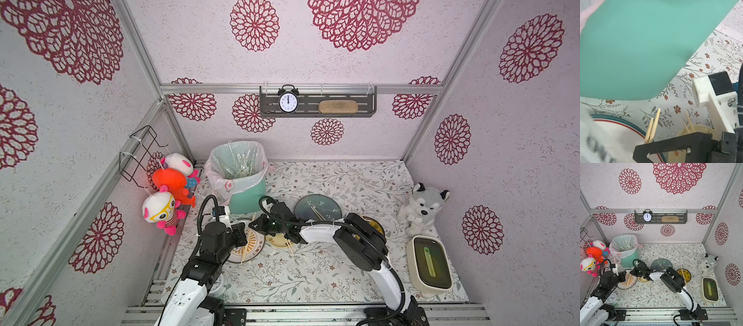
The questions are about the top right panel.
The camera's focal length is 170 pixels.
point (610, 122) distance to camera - 24.8 centimeters.
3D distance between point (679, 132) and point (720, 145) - 14.5 centimeters.
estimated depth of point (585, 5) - 11.9 centimeters.
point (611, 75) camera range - 20.5 centimeters.
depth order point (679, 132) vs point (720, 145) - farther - Point (679, 132).
